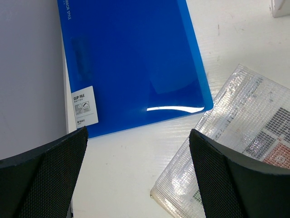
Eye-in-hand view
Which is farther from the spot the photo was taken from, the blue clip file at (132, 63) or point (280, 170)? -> The blue clip file at (132, 63)
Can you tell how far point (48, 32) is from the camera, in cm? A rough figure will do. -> 39 centimetres
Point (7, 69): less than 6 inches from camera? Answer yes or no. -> No
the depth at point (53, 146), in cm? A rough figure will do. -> 10 centimetres
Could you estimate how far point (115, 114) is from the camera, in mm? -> 315 millimetres
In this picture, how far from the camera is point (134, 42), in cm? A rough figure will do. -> 31 centimetres
